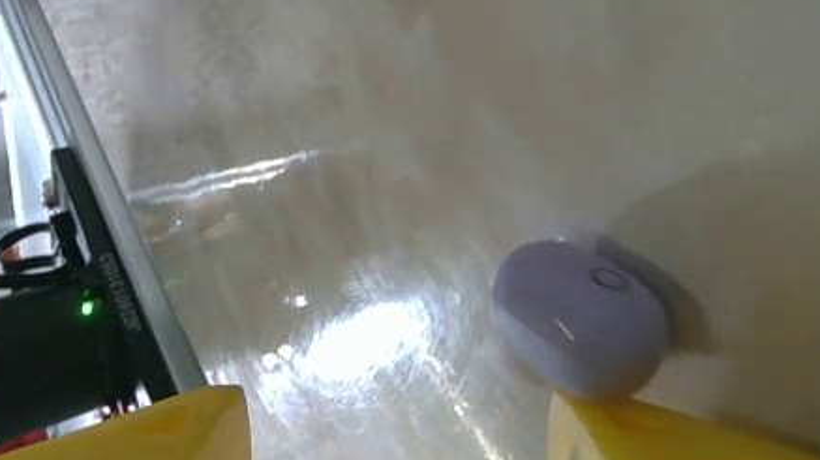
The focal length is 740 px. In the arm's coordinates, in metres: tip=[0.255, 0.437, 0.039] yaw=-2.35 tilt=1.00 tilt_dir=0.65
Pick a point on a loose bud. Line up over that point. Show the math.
Loose bud: pixel (582, 320)
Going straight down, the gripper lands at: (537, 354)
Error right in the image ~ 0.017 m
Error up in the image ~ 0.018 m
Image right, in the arm's axes = (cos(yaw), sin(yaw)) = (cos(-2.35), sin(-2.35)) = (-0.703, -0.711)
Image up, in the arm's axes = (-sin(yaw), cos(yaw)) = (0.711, -0.703)
Move = error right * image right + error up * image up = 0.017 * (-0.703, -0.711) + 0.018 * (0.711, -0.703) = (0.001, -0.025) m
New position = tip + move = (0.255, 0.437) + (0.001, -0.025) = (0.256, 0.412) m
Distance to move = sqrt(0.001**2 + (-0.025)**2) = 0.025 m
Lined up before moving (within 0.02 m)? 0.025 >= 0.02, so no
